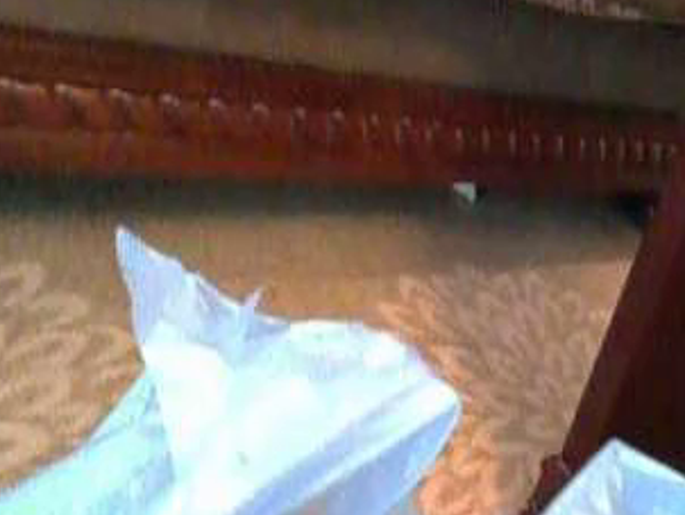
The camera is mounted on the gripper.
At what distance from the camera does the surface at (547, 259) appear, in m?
Approx. 0.937 meters.
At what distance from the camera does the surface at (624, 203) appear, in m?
Approx. 1.122 meters.
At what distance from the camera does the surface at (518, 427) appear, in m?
Approx. 0.693 meters.
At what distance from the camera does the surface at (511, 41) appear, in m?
Approx. 0.794 meters.
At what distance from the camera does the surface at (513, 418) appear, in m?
Approx. 0.700 meters.
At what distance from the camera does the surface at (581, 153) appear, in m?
Approx. 0.913 meters.
